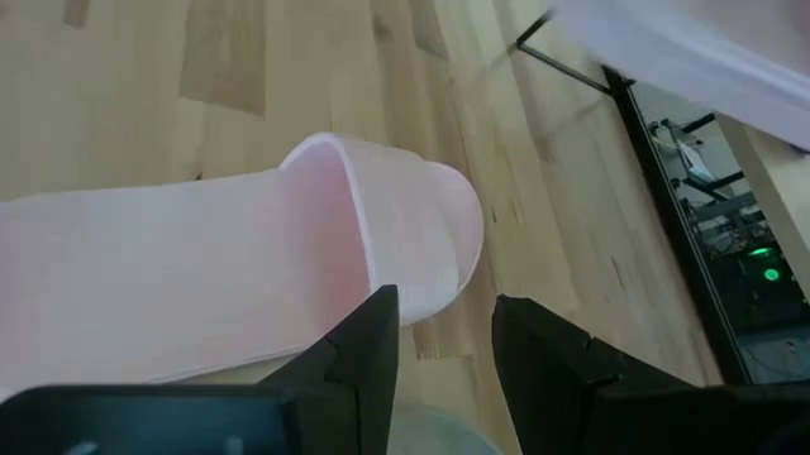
- the pink slide at (172,282) z-depth: 161 millimetres.
- the pink slide at (172,282) horizontal side vs hand: Left.
